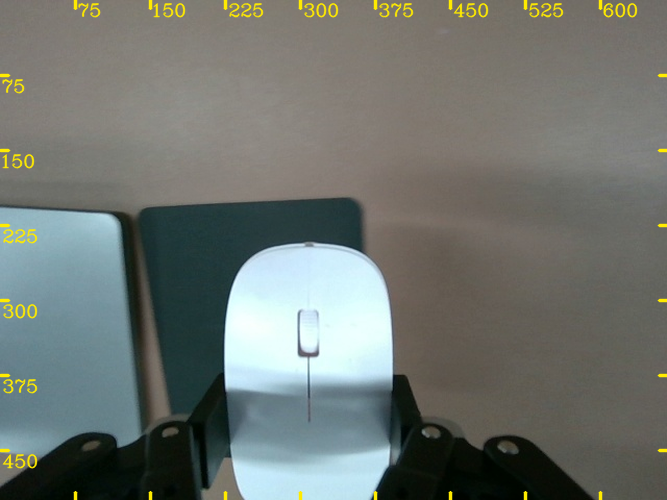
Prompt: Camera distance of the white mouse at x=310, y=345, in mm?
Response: 135 millimeters.

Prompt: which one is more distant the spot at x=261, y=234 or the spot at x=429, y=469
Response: The spot at x=261, y=234.

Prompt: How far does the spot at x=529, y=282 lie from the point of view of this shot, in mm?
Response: 274 millimeters.

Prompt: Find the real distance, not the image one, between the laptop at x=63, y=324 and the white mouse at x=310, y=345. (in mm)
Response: 264 millimeters.

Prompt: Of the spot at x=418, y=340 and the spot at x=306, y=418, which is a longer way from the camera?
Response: The spot at x=418, y=340.

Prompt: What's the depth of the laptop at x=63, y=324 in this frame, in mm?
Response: 306 millimeters.

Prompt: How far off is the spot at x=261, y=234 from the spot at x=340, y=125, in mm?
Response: 92 millimeters.

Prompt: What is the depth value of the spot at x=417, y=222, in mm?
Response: 272 millimeters.

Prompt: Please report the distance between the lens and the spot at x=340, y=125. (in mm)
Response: 262 millimeters.

